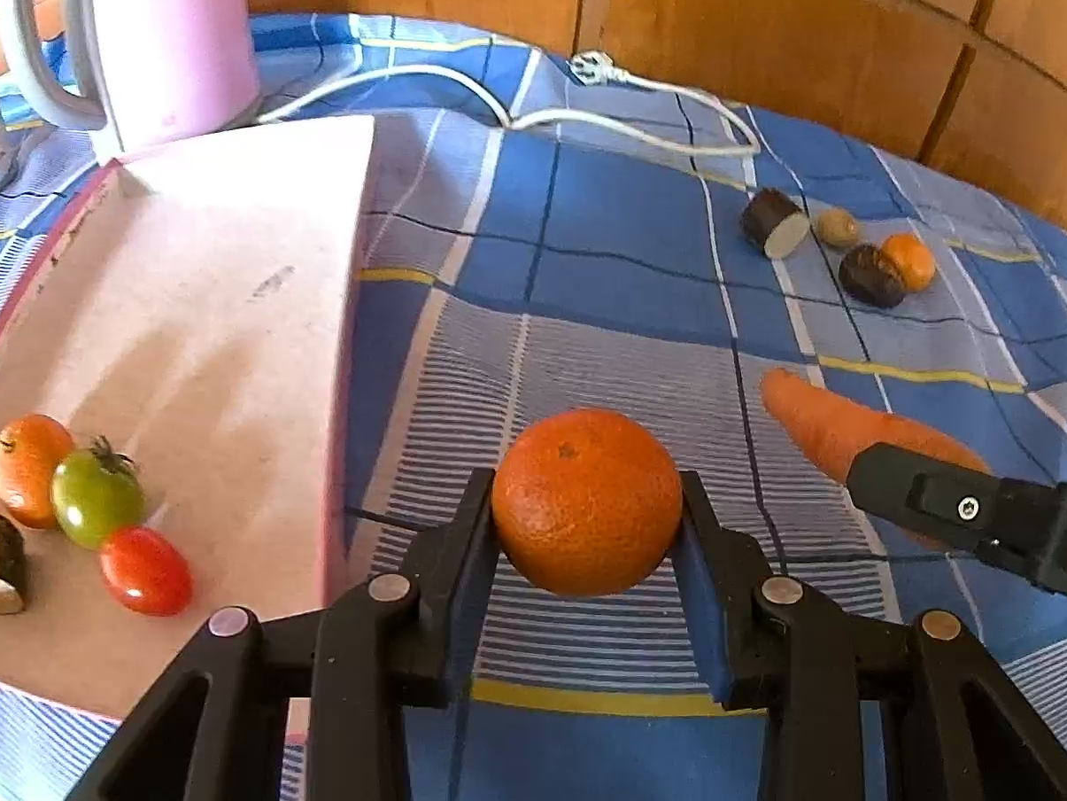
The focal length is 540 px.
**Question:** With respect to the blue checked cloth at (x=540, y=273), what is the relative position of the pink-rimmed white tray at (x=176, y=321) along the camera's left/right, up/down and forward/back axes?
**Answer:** Left 15.7 centimetres / down 2.2 centimetres / back 6.0 centimetres.

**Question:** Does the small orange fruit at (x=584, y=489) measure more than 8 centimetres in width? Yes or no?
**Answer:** No.

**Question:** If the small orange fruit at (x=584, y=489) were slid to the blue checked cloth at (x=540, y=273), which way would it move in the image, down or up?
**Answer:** Up.

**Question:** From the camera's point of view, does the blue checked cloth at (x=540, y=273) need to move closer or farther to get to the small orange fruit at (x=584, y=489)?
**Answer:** Closer.

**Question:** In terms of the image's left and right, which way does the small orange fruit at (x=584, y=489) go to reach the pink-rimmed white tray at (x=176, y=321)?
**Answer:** Left.

